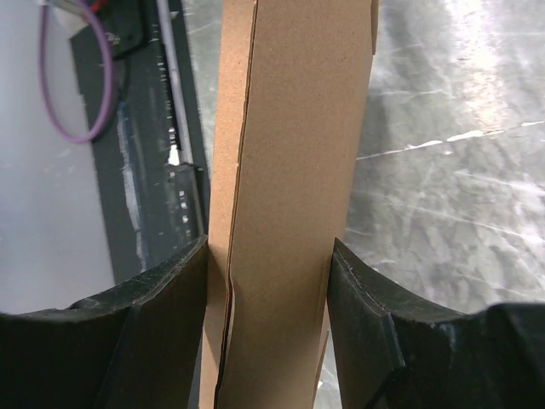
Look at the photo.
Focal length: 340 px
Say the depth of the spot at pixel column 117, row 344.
About 6.4 centimetres

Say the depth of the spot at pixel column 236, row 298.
About 11.8 centimetres

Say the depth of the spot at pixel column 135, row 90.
About 33.6 centimetres

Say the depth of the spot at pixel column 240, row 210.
About 11.2 centimetres

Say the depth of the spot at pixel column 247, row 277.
About 11.8 centimetres

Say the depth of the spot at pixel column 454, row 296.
About 22.2 centimetres

